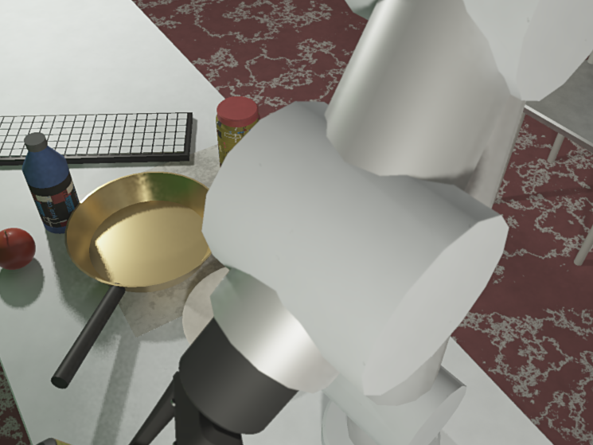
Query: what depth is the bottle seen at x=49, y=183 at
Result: 36.6 inches
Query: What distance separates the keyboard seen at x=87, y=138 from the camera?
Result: 45.0 inches
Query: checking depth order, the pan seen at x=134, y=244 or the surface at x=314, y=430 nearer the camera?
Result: the surface at x=314, y=430
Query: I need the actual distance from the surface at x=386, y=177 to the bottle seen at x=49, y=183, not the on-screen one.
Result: 29.8 inches
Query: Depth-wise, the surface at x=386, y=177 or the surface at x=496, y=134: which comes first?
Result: the surface at x=386, y=177
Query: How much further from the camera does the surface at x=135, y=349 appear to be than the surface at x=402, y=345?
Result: 22.3 inches
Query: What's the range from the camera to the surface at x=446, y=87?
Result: 11.5 inches
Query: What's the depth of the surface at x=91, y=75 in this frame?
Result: 51.6 inches
